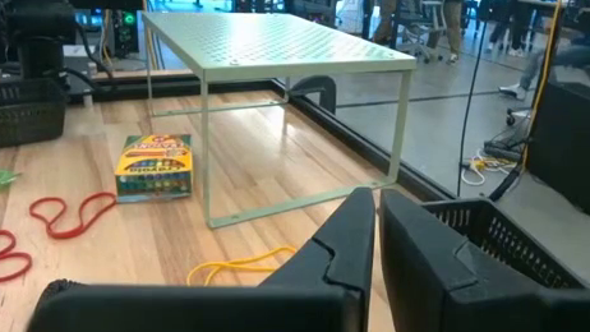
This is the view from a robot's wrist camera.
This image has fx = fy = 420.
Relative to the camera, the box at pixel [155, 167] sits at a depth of 0.430 m.
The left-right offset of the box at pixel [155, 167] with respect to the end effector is 0.207 m left.
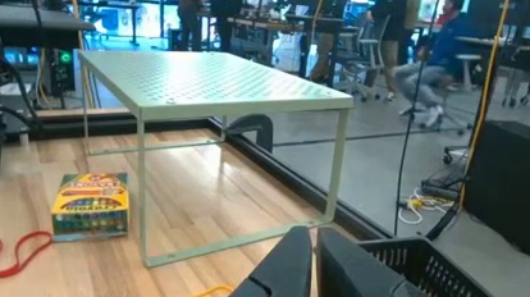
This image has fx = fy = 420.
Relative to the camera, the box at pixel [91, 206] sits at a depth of 0.430 m.
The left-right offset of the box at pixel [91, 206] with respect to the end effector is 0.207 m left.
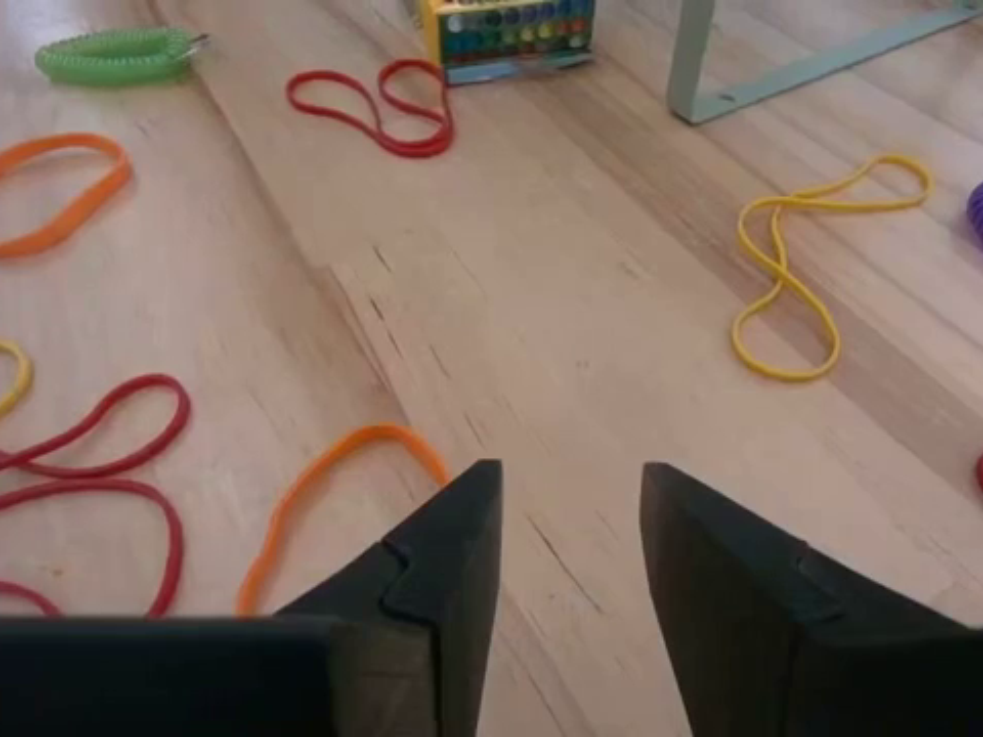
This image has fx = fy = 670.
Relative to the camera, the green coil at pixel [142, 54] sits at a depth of 0.297 m.
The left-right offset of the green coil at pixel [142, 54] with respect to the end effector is 0.182 m left.
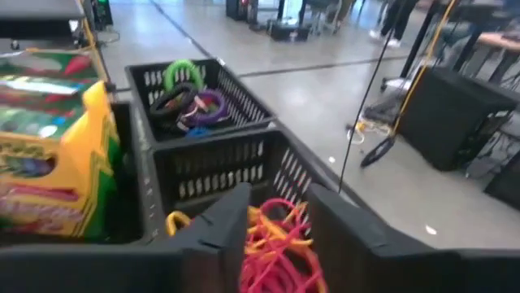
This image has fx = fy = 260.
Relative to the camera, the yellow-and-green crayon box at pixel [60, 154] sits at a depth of 0.129 m.
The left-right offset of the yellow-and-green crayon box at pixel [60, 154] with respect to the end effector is 0.108 m left.
